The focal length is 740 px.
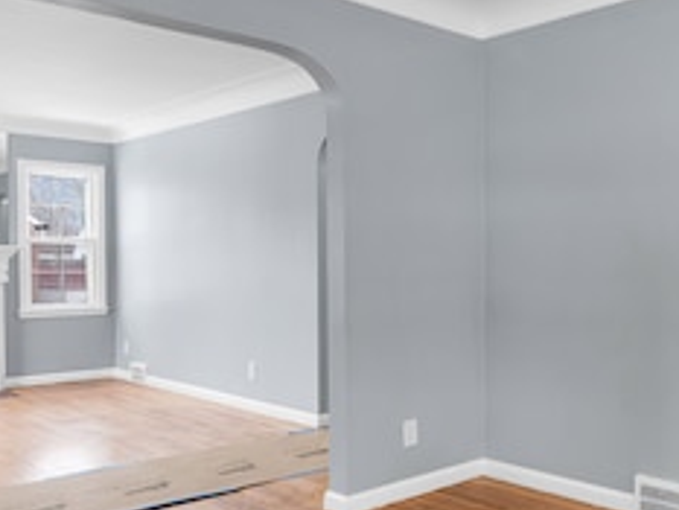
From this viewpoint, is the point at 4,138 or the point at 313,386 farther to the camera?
the point at 4,138

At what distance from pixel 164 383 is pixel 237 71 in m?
3.39

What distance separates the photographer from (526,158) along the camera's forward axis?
4.01 metres

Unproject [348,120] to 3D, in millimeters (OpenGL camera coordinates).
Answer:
(89, 666, -3837)

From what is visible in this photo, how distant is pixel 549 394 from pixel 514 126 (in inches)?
59.3

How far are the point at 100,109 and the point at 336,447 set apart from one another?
5.08 meters

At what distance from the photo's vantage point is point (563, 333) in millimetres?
3787

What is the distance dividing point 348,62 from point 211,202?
3.70 metres

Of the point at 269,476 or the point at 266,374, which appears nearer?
the point at 269,476

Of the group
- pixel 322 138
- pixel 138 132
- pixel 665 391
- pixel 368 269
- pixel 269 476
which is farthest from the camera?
pixel 138 132

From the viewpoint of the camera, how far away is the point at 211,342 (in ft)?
24.1

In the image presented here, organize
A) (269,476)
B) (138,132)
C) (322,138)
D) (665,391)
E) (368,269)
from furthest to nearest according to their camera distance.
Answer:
(138,132) → (322,138) → (269,476) → (368,269) → (665,391)

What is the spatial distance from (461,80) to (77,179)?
5.84 metres

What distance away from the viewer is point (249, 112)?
22.3 ft

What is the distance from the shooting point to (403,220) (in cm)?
401

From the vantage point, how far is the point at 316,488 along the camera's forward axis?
428 cm

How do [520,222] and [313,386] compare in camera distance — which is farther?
[313,386]

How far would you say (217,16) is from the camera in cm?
344

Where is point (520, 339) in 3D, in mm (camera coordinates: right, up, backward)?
(1025, -472, -4042)

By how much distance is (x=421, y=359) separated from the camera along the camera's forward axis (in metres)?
4.03

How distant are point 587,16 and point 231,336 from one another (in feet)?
14.6

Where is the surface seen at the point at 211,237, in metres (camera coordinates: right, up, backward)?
(-1.03, 0.15, -7.32)

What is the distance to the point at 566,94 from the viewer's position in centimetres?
377
